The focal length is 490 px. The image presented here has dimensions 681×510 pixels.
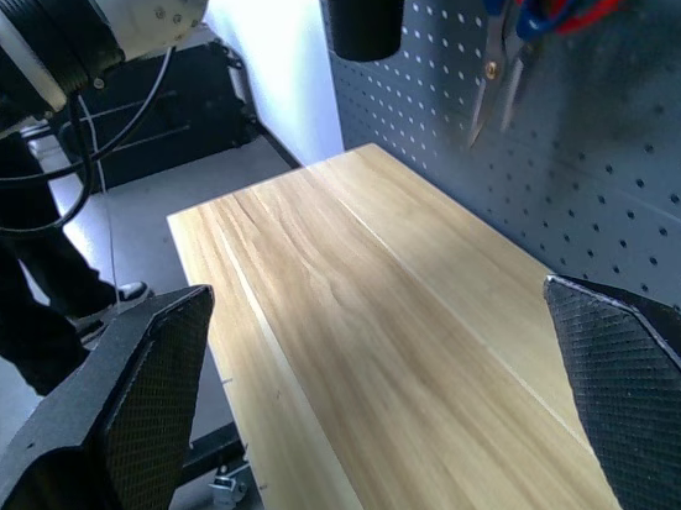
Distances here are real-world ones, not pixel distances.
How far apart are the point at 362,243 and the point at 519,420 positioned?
233mm

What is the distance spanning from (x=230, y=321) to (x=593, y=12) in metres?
0.335

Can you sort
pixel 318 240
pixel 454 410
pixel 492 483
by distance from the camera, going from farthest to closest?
1. pixel 318 240
2. pixel 454 410
3. pixel 492 483

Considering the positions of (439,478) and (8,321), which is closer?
(439,478)

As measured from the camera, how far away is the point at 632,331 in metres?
0.075

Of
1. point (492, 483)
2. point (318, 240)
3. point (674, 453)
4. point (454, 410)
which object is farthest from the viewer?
point (318, 240)

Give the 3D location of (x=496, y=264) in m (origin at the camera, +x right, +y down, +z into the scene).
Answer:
(0.141, 0.008, 0.442)

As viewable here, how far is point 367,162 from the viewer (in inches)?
24.92

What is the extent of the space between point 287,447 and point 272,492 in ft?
0.100

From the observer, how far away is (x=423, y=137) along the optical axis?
55.8cm

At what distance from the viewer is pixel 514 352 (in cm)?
35.9

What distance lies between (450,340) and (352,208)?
22.2 centimetres

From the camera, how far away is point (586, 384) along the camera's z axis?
0.089m

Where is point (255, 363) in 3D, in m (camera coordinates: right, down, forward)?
(-0.066, 0.084, 0.377)

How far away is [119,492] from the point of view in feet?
0.196

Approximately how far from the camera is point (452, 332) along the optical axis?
0.381 meters

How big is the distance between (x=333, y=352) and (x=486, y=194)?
0.231 meters

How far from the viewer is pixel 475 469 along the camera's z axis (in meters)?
0.291

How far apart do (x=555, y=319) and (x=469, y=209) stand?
441 millimetres

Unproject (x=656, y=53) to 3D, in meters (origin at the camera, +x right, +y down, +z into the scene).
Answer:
(0.178, -0.113, 0.274)

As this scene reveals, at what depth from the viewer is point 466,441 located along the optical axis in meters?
0.307

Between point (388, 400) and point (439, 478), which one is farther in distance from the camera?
point (388, 400)

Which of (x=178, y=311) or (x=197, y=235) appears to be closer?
(x=178, y=311)
